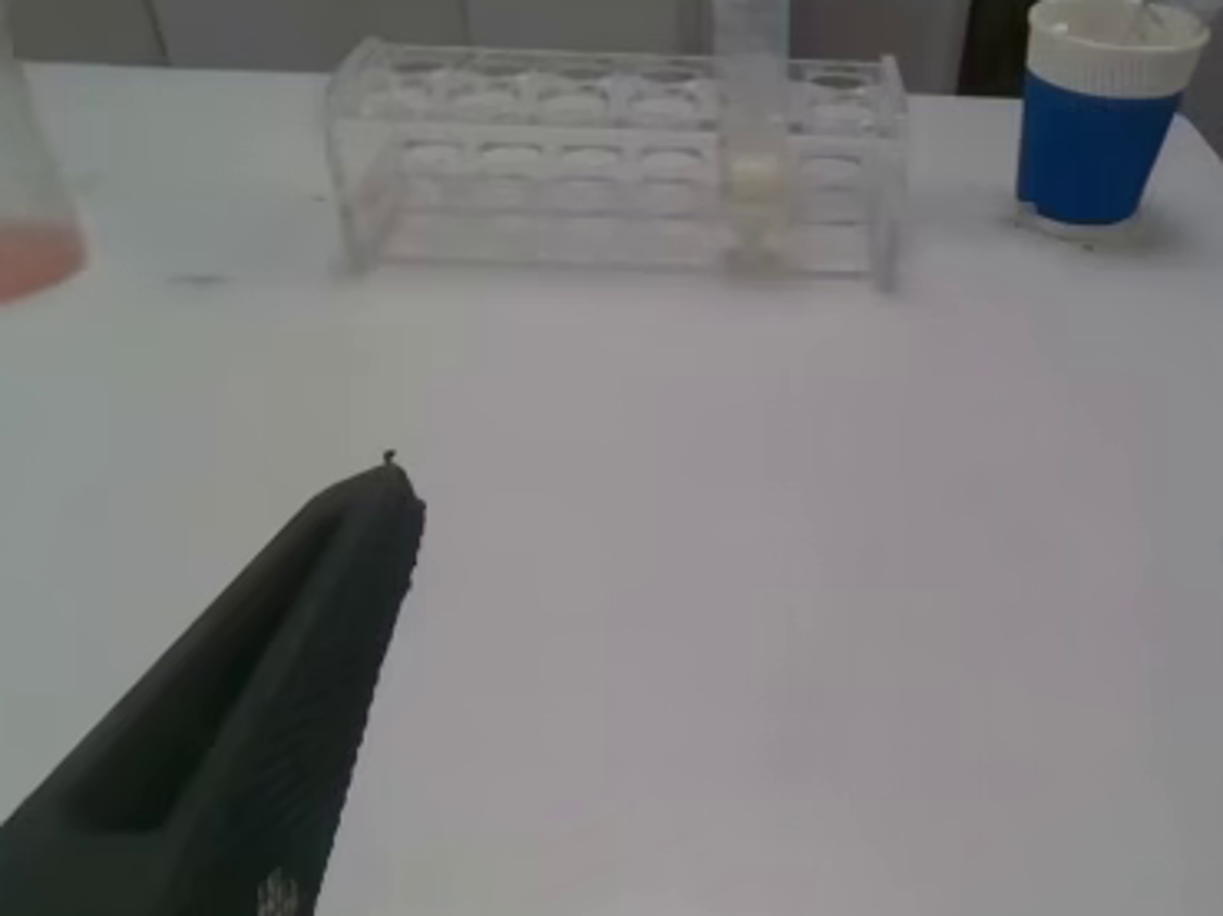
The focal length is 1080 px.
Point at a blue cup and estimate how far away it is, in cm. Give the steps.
Pixel: (1115, 47)
Endpoints: (1025, 110), (1171, 121)
Apparent size = √((1171 - 1025)² + (121 - 110)²) = 146 px
Actual size ≈ 6.3 cm
Distance = focal length × actual size / apparent size = 1080 × 6.3 / 146 = 46.6 cm
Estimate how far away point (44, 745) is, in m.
0.274
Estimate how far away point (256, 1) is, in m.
1.286
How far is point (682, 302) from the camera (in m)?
0.452
